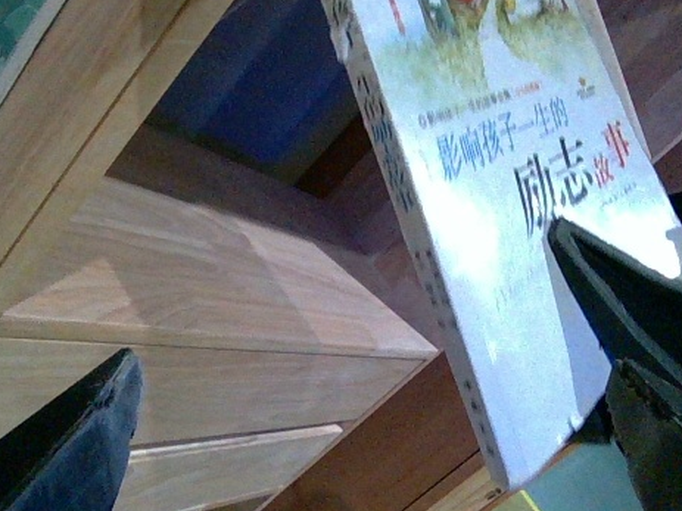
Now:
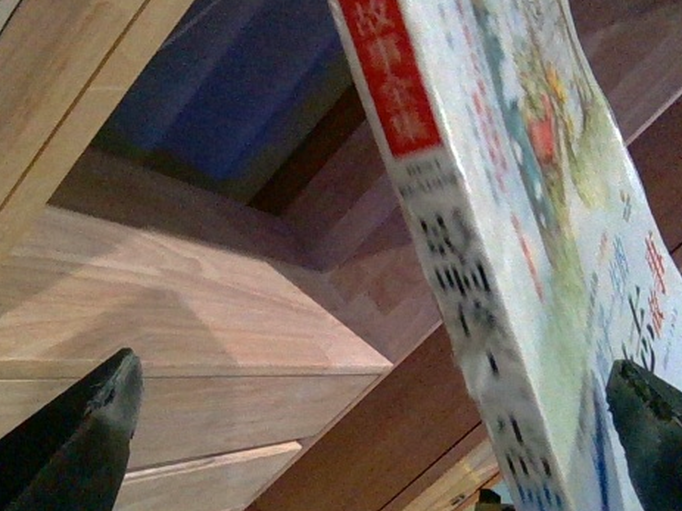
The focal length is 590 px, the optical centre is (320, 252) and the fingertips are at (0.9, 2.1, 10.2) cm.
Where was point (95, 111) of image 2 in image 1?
[167, 64]
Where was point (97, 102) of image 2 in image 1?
[171, 55]
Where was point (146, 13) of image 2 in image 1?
out of view
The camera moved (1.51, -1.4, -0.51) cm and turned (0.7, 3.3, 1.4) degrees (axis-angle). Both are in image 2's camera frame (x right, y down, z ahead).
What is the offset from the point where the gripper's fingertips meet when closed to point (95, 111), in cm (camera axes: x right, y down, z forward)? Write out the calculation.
Match in image 1: (167, 64)
Lens distortion: small
Without the rotation = (167, 64) rotated by (-0.7, -3.3, -1.4) degrees = (126, 73)
Disparity in y = 73 - 111 = -38 px
Pixels from centre = 73 - 252 = -179 px
Depth = (focal length × move down - pixels from centre × move ahead) / disparity = (590 × (-1.4) - (-179) × (-0.51)) / (-38) = (-826 - 91.29) / (-38) = -917.29 / (-38) = 24.1 cm
Right of the camera = (x - centre x) × depth / focal length = (95 - 320) × 24.1 / 590 = -9.2 cm
Down from the camera = (y - centre y) × depth / focal length = (111 - 252) × 24.1 / 590 = -5.8 cm
Offset = (right, down, depth) - fingertips = (-9.2, -5.8, 24.1) - (0.9, 2.1, 10.2) = (-10.1, -7.9, 13.9) cm
Between the fingers? no
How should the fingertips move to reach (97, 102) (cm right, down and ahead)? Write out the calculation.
Match in image 1: (171, 55)
Lens distortion: small
Without the rotation = (171, 55) rotated by (-0.7, -3.3, -1.4) degrees = (130, 64)
Disparity in y = 64 - 102 = -38 px
Pixels from centre = 64 - 252 = -188 px
Depth = (focal length × move down - pixels from centre × move ahead) / disparity = (590 × (-1.4) - (-188) × (-0.51)) / (-38) = (-826 - 95.88) / (-38) = -921.88 / (-38) = 24.3 cm
Right of the camera = (x - centre x) × depth / focal length = (97 - 320) × 24.3 / 590 = -9.2 cm
Down from the camera = (y - centre y) × depth / focal length = (102 - 252) × 24.3 / 590 = -6.2 cm
Offset = (right, down, depth) - fingertips = (-9.2, -6.2, 24.3) - (0.9, 2.1, 10.2) = (-10.1, -8.3, 14.1) cm
Between the fingers? no
